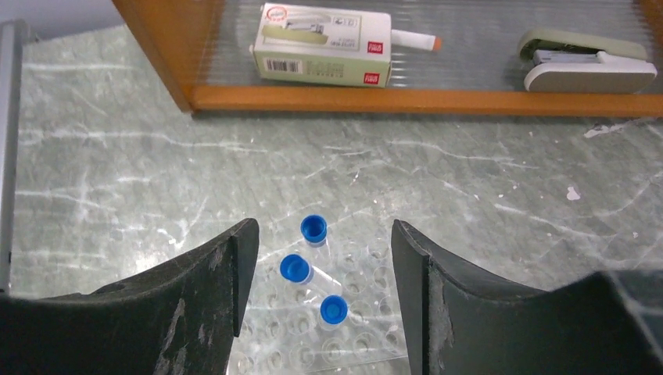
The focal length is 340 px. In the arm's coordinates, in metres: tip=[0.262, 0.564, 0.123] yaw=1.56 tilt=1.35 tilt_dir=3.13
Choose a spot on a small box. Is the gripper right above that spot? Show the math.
Small box: pixel (323, 46)
Spot straight below the gripper: (324, 280)
Gap right in the image ≈ -0.006 m
Gap up in the image ≈ 0.174 m
Image right, in the arm's axes = (cos(yaw), sin(yaw)) = (cos(1.56), sin(1.56)) = (0.011, 1.000)
Image up, in the arm's axes = (-sin(yaw), cos(yaw)) = (-1.000, 0.011)
Move = gap right * image right + gap up * image up = -0.006 * (0.011, 1.000) + 0.174 * (-1.000, 0.011) = (-0.174, -0.004) m
Target = tip + move = (0.262, 0.564) + (-0.174, -0.004) = (0.088, 0.560) m
Distance to move = sqrt((-0.174)^2 + (-0.004)^2) = 0.174 m
Lined up (within 0.02 m)? 0.174 >= 0.02, so no
